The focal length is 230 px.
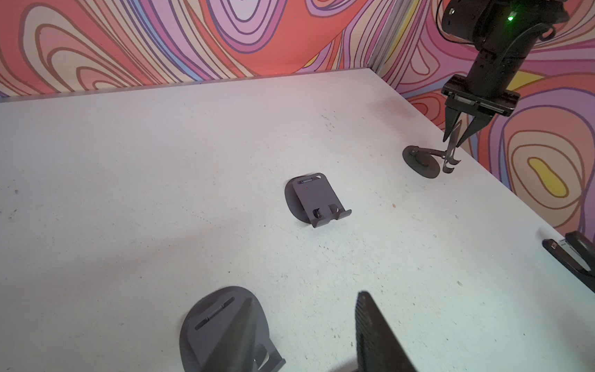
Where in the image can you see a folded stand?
[198, 334]

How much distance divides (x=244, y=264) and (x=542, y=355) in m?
0.404

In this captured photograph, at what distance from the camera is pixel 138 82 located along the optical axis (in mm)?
441

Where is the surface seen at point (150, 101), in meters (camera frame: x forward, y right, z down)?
(0.402, -0.257, -0.138)

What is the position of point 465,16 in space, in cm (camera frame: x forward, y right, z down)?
(32.3, 23.8, -22.5)

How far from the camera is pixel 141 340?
0.722ft

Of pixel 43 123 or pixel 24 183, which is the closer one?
pixel 24 183

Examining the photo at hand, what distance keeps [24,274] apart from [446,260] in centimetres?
51.1

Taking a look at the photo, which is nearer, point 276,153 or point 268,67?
point 276,153

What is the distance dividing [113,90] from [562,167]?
88.8cm

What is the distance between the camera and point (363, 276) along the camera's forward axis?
1.024 ft

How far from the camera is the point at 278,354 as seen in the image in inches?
8.84

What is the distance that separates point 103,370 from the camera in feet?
0.667

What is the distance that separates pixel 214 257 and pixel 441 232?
357 mm

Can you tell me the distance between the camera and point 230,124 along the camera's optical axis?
419 millimetres

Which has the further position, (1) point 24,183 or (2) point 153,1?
(2) point 153,1

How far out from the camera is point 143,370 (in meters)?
0.209

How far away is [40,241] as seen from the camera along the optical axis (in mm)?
245
